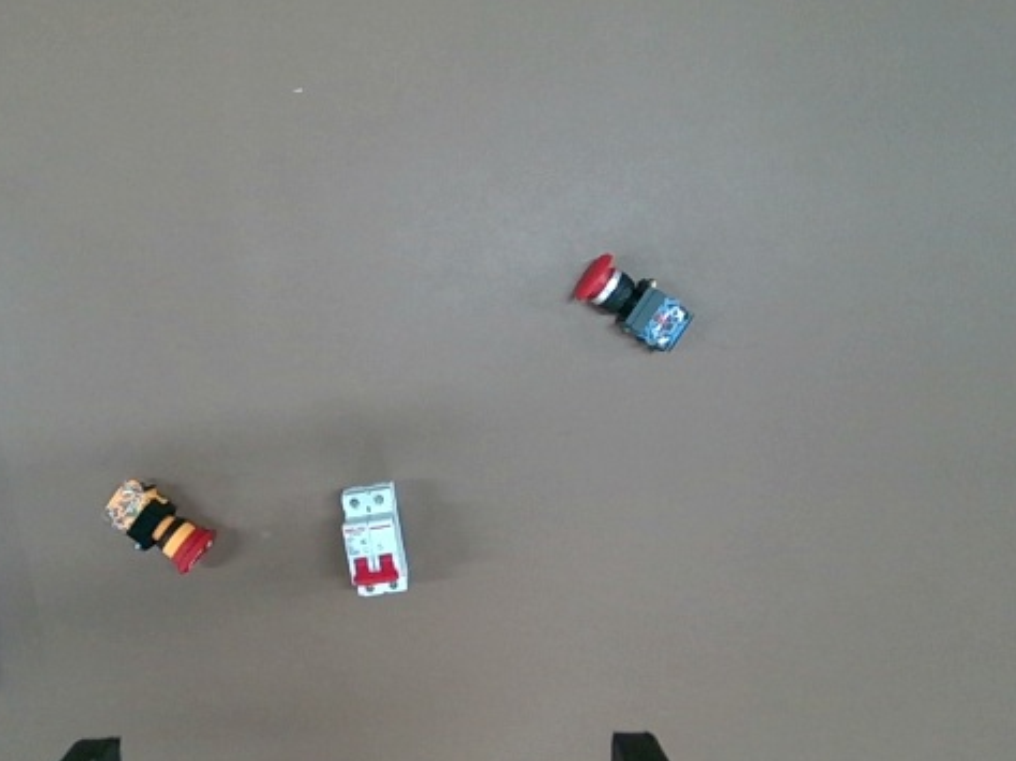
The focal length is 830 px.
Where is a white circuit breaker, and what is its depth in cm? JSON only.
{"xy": [371, 534], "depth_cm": 57.5}
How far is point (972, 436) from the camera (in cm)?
62.1
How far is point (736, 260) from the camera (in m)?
0.60
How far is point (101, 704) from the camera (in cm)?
66.6
